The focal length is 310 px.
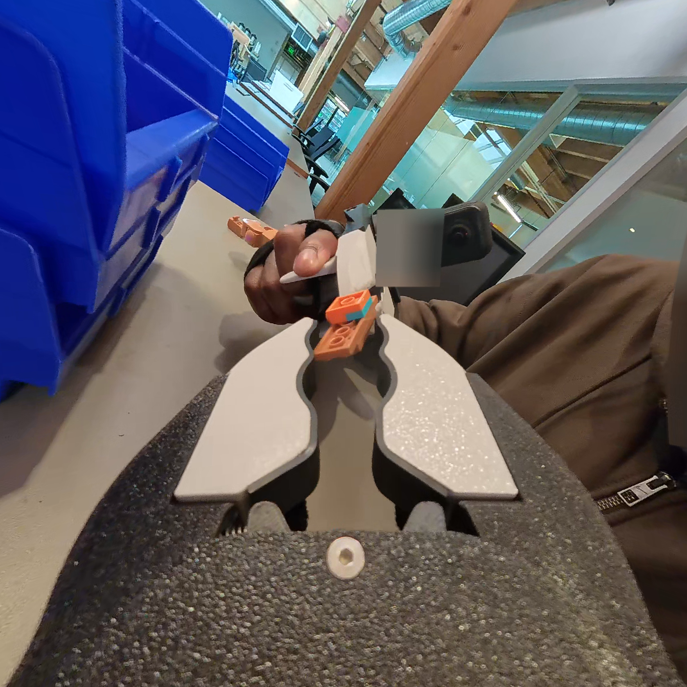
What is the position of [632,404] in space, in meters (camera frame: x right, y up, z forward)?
(0.238, -0.050, 0.255)

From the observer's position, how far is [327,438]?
266mm

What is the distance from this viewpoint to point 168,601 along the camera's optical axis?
1.79 inches

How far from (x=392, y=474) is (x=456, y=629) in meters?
0.030

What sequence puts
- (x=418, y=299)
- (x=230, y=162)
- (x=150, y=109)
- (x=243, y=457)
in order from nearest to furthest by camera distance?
1. (x=243, y=457)
2. (x=150, y=109)
3. (x=230, y=162)
4. (x=418, y=299)

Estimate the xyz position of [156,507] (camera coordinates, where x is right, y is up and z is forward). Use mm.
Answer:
(-36, -32, 61)

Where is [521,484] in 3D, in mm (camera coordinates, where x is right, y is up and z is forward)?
(37, -29, 64)

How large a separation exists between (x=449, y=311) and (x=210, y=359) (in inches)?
12.69

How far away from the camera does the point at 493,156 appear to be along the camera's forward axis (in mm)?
3288

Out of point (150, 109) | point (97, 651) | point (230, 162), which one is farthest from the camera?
point (230, 162)

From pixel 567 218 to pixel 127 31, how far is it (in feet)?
7.970

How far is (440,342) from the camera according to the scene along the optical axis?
0.427m

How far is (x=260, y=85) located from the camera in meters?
4.993

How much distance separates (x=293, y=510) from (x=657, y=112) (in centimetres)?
375.8

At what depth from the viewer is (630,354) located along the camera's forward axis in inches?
10.79

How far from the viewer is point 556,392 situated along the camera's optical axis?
297mm

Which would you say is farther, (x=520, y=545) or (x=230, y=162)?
(x=230, y=162)

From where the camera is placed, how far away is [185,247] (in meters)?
0.333

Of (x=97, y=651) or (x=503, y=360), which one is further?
(x=503, y=360)

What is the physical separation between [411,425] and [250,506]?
4.0 cm

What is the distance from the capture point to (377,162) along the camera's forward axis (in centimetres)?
151.6

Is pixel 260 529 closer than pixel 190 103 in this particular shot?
Yes

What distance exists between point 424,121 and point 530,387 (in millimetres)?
1558
